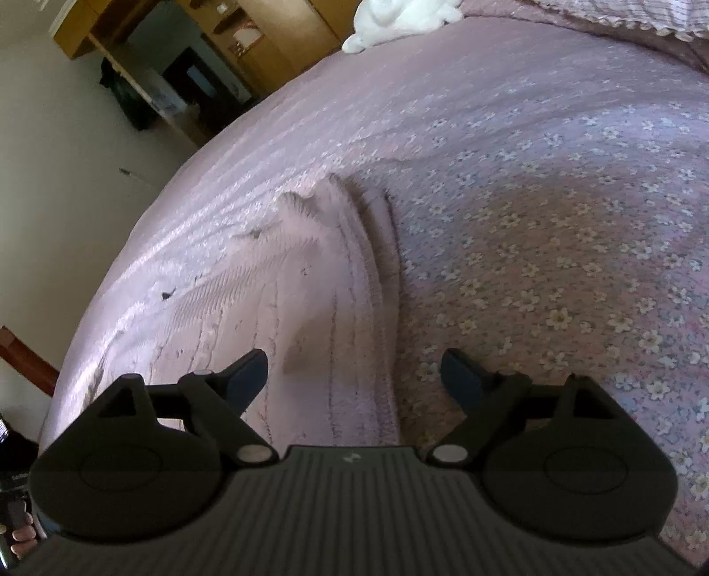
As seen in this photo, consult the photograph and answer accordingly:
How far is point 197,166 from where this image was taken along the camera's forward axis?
0.993m

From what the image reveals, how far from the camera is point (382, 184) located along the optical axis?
27.2 centimetres

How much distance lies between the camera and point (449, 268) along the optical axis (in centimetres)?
18.4

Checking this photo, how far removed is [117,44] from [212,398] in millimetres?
3777

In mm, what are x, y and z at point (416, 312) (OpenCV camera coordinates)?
(35, 19, 177)

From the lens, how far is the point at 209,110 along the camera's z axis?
2984 mm

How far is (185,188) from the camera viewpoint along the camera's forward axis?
855 millimetres

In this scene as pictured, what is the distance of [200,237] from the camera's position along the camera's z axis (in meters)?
0.470

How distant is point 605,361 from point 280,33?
2.708 metres

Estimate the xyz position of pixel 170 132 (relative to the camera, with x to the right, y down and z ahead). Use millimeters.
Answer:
(-1830, -1456, 2741)

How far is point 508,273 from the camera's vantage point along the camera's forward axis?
159mm

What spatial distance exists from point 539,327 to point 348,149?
0.288 meters

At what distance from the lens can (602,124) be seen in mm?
173

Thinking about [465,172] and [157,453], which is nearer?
[157,453]

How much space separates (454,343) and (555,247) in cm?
7.5

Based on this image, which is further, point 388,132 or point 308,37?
point 308,37

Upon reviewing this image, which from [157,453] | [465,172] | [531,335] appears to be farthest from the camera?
[465,172]

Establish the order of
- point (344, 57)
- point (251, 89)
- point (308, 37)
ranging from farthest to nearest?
point (251, 89), point (308, 37), point (344, 57)

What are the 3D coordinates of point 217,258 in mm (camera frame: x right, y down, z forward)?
(-162, -22, 375)

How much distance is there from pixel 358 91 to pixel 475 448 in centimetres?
56.3

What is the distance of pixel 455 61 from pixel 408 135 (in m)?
0.204

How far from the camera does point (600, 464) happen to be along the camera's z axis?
42 mm

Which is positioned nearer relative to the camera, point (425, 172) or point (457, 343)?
point (457, 343)
